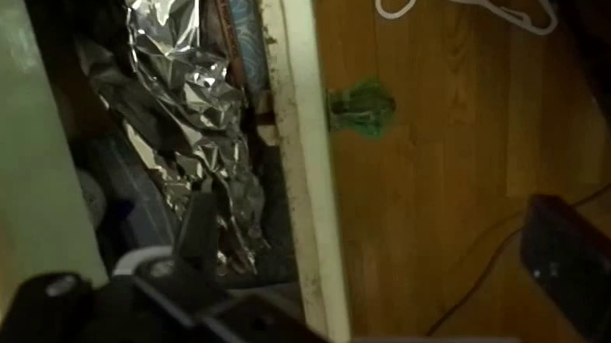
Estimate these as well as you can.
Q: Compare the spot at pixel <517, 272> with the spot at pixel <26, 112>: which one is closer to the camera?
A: spot at pixel <26, 112>
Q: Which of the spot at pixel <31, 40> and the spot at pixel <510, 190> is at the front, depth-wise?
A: spot at pixel <31, 40>
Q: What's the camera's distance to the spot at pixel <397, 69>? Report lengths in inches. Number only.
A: 40.5
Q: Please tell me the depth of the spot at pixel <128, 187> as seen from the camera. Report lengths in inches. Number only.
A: 13.9
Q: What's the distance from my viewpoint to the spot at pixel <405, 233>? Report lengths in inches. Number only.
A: 46.1
